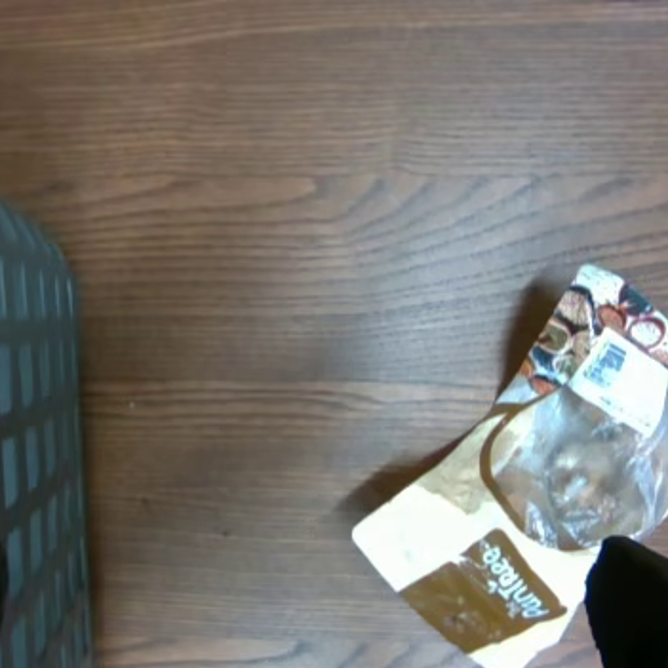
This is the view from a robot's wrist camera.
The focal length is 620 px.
Prompt: What distance is the snack bag at <619, 417> from the robot's fingertips? Answer in a sentence.
Response: Distance is 28.7 centimeters.

Prompt: The white label at <619, 379>, left of the hand or right of it? Answer in a sentence.
Response: I'm going with right.

Prompt: How far is the white label at <619, 379> beyond where the jaws currently end, along the gripper axis? Tell me briefly.
Response: About 20.9 centimeters along the axis.

